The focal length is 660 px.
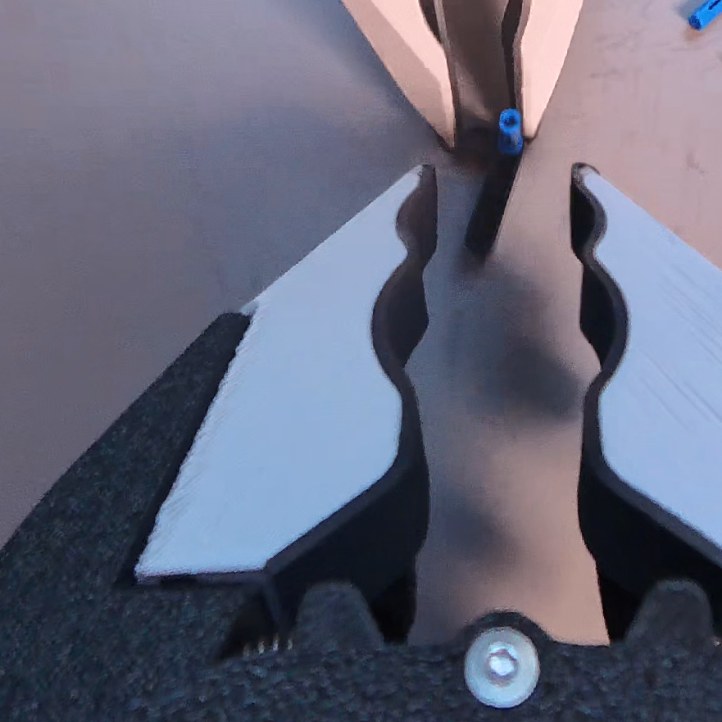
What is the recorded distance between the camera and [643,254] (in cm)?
9.7

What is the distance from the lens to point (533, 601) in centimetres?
15.7

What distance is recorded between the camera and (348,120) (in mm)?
167

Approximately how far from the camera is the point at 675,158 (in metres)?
0.147

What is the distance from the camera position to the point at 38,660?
0.225 feet

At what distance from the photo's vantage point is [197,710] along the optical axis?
0.059 meters

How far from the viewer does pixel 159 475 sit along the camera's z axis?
0.081 meters

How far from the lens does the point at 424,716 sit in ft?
0.179

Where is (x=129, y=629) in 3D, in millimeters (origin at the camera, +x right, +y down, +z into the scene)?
(-18, 22, 69)

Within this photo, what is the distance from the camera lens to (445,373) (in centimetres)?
16.2
